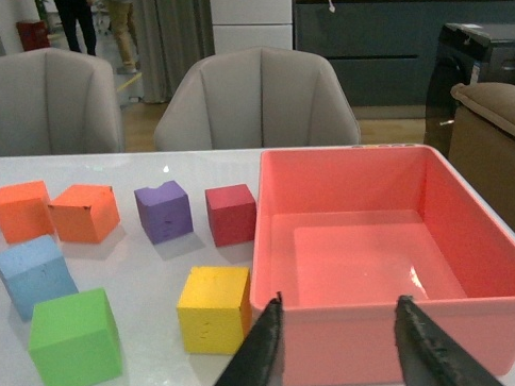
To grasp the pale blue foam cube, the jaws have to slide left.
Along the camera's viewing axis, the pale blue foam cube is 0.431 metres out.
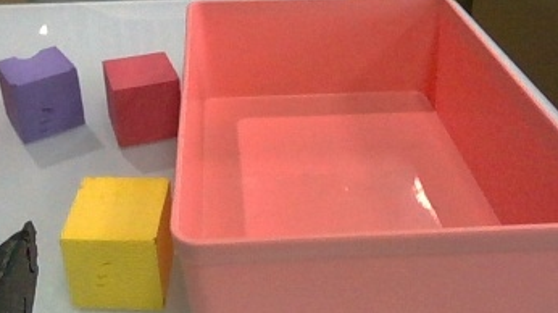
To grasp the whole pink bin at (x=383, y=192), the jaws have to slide right.
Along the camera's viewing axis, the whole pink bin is 0.511 metres out.
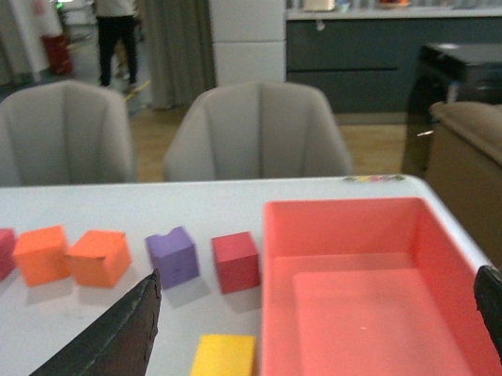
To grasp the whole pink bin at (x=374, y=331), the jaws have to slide right.
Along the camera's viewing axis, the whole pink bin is 0.478 metres out.
